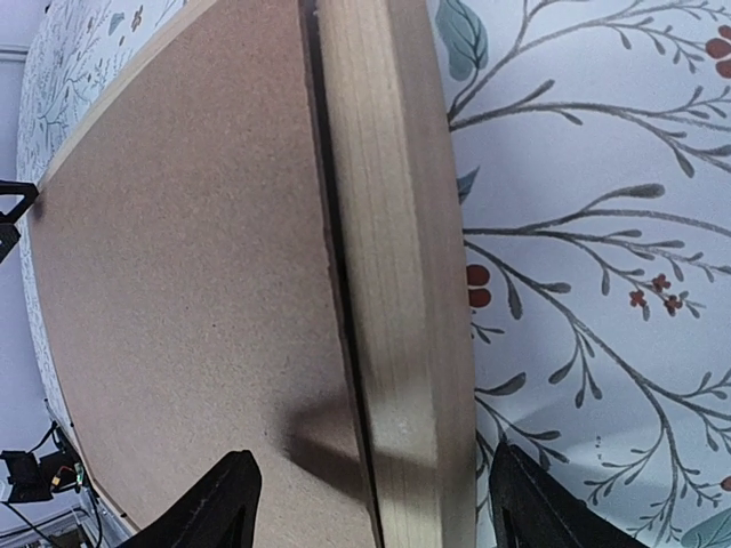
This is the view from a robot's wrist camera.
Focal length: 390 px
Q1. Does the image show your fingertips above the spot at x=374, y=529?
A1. Yes

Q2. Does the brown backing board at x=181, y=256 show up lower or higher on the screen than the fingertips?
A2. Higher

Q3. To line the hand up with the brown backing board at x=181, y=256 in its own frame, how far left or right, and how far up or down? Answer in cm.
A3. 6.7 cm left; 3.9 cm up

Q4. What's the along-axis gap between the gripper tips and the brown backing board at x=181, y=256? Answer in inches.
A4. Around 2.1 in

